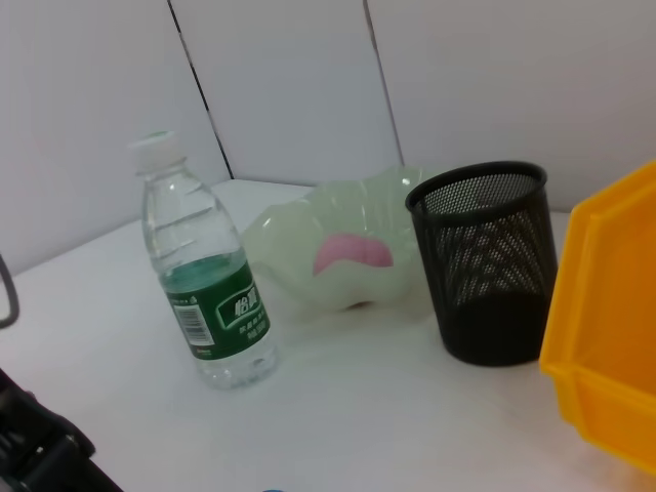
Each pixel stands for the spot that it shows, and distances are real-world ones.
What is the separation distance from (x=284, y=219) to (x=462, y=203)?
224mm

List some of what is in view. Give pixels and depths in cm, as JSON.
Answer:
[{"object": "pen holder", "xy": [487, 265], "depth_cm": 35.1}, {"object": "fruit plate", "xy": [338, 256], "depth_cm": 47.7}, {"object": "bottle", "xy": [205, 297], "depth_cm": 40.3}]

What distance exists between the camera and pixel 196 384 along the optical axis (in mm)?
453

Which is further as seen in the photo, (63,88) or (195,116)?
(195,116)

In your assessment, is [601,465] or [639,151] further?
[639,151]

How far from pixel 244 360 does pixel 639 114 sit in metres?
0.34

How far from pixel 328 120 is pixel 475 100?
22.4cm

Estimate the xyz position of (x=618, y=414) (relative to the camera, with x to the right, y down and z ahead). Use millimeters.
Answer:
(113, 66, 249)

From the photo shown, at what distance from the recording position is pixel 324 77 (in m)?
0.72

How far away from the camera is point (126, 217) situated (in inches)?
36.10

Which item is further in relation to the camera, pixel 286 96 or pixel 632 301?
pixel 286 96

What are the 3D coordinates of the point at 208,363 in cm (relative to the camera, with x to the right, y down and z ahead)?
(-8.6, 7.9, 42.4)

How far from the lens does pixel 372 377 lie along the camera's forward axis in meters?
0.40

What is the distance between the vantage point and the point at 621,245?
270mm

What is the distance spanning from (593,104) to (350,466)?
0.34 meters

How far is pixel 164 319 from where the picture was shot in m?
0.57

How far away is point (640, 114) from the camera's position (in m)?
0.47

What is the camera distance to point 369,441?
34.7 centimetres
